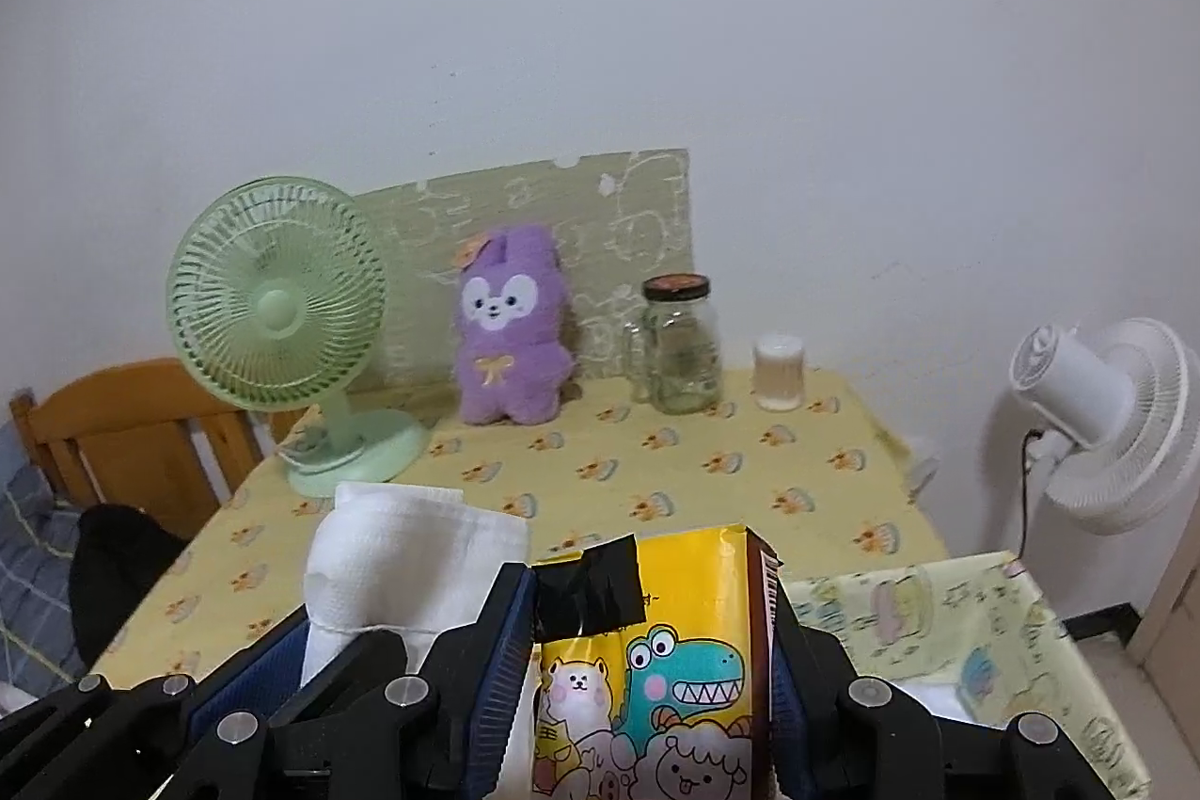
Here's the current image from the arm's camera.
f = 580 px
1. If your backpack had only a little room left, which would be easier to squeeze in: the yellow cartoon tissue pack or the purple plush?
The yellow cartoon tissue pack
2. If the camera image is displayed rotated a half-turn, which side, right or left, would the green fan @ (277, 284) be on relative to the yellow cartoon tissue pack?
Right
3. If each were laid down on its own shelf, which would need the longer shelf, the yellow cartoon tissue pack or the purple plush?
The purple plush
4. After rotating the frame by 180°, which direction from the white fan @ (1124, 404), right or left, would you look to find the yellow cartoon tissue pack?
Right
5. To make 'the green fan @ (277, 284) is ___ the camera than the purple plush' true, which would you put in the blank, farther from or closer to?
Closer to
6. From the camera's view, which of right or left makes the statement 'the white fan @ (1124, 404) lies to the ___ of the purple plush' true?
Right
